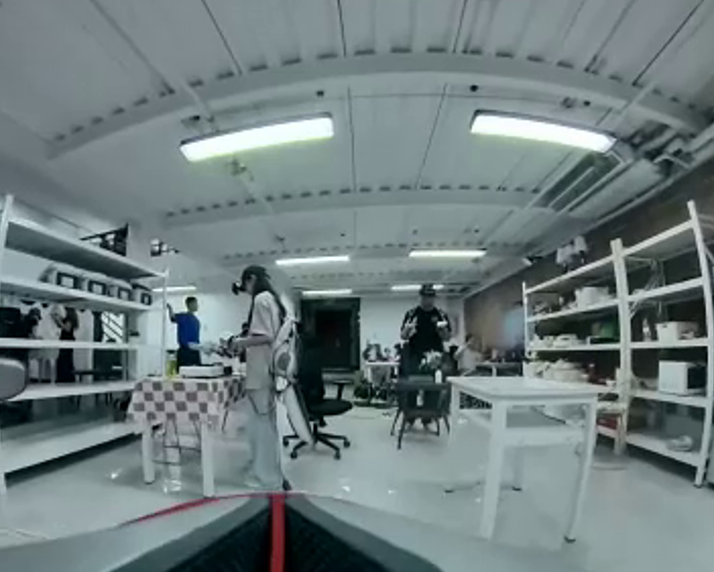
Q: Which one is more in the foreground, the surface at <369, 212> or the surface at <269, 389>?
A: That would be the surface at <269, 389>.
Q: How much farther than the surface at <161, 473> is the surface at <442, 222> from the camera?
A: The surface at <442, 222> is 3.26 m farther back.
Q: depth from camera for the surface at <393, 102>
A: Estimated at 2.62 m.
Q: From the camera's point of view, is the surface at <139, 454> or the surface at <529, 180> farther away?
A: The farther one is the surface at <529, 180>.
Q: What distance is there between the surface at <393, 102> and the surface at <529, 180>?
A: Straight line: 2.30 m.
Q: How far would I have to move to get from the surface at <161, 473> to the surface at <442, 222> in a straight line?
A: I'd say 5.08 m.
